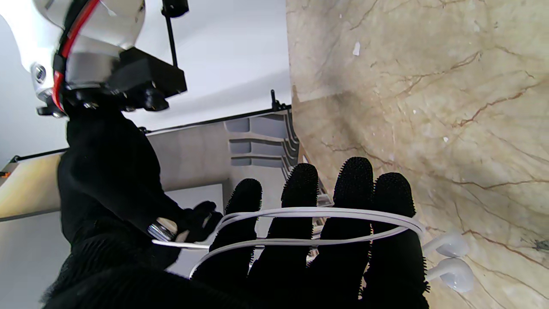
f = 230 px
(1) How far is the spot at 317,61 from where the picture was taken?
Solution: 52.5 cm from the camera.
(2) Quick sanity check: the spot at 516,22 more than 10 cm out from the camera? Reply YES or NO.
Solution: YES
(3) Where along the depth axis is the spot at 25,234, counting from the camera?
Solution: Somewhere near 67.1 cm.
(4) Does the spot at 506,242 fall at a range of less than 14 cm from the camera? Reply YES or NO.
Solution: NO
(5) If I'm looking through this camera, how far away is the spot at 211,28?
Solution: Roughly 132.3 cm.
